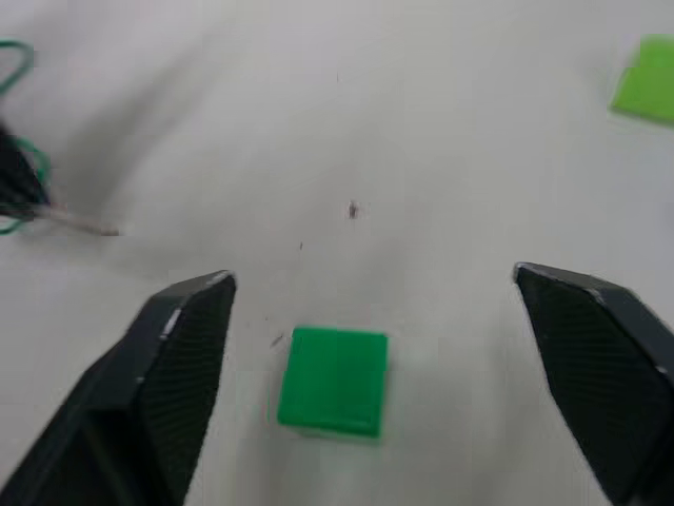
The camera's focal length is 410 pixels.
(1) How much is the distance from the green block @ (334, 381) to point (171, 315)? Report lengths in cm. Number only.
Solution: 6.0
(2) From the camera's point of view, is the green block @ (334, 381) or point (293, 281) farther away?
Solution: point (293, 281)
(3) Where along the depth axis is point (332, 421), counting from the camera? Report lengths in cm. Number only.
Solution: 11.0
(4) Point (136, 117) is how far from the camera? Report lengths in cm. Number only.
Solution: 21.7
